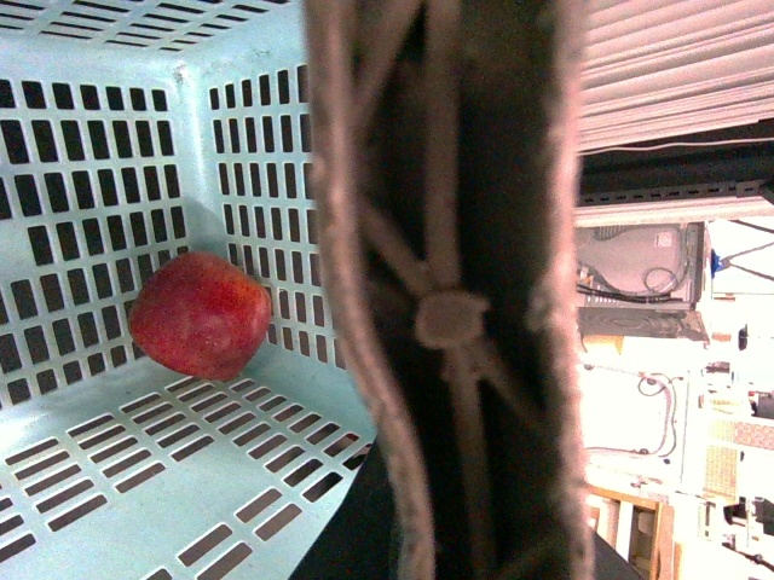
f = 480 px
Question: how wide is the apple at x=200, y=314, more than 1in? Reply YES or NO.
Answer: YES

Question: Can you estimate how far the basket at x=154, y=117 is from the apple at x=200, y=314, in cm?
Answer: Just about 13cm.

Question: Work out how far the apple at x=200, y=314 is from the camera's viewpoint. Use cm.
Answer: The depth is 27cm.

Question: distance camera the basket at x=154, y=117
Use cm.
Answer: About 29cm from the camera.

